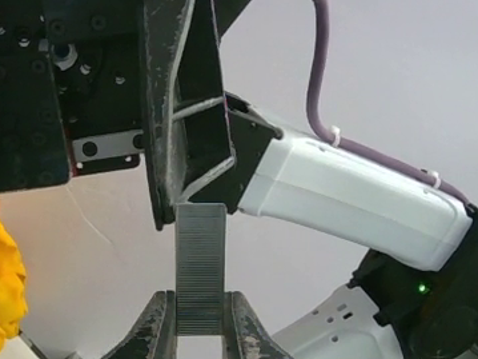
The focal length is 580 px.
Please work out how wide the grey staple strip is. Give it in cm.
around 1.2cm
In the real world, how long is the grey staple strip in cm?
around 3.2cm
